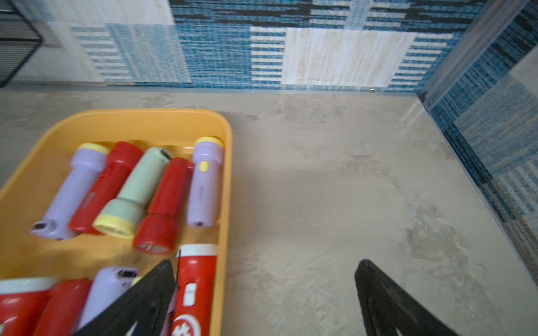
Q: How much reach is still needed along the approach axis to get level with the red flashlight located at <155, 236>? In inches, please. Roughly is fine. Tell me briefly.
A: 4 in in the pointing direction.
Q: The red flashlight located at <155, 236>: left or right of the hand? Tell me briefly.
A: My answer: left.
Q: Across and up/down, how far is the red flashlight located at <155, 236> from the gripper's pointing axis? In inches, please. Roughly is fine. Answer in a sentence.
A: Move the gripper 5 in left and 3 in down.
